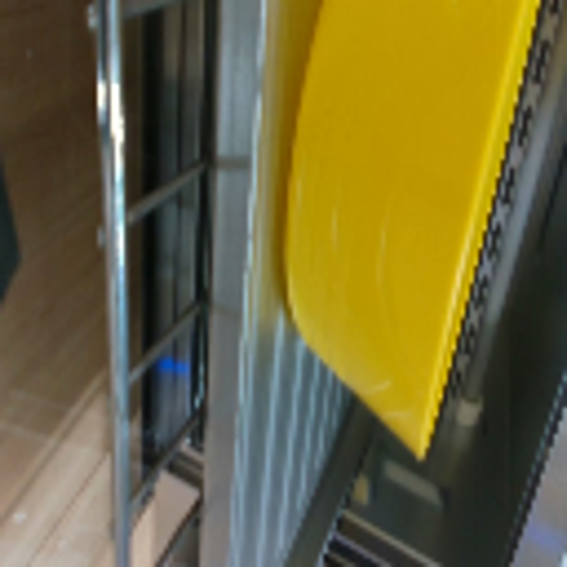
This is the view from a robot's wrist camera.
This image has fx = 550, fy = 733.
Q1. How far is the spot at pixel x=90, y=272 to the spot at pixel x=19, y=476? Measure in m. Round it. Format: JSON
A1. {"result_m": 0.07}

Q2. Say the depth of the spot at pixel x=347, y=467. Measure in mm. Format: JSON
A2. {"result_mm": 289}

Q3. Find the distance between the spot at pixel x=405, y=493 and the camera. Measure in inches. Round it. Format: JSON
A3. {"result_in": 12}

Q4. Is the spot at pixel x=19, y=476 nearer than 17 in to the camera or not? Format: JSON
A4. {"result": true}

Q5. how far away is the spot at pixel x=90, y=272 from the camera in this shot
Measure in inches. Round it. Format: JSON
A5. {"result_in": 9}

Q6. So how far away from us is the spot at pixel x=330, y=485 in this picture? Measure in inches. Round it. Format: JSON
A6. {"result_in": 11}

